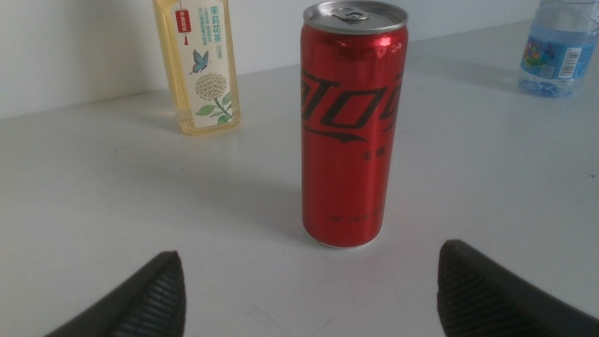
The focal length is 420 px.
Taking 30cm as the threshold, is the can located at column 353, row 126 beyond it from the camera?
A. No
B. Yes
A
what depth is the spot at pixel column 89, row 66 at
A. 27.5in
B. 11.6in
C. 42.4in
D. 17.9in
D
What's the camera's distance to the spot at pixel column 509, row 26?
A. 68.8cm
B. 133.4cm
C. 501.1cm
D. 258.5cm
A
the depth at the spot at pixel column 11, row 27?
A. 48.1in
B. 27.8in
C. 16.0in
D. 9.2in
C
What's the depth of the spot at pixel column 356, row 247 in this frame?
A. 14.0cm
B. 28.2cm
B
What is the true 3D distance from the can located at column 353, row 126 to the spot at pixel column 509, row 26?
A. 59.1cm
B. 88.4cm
A
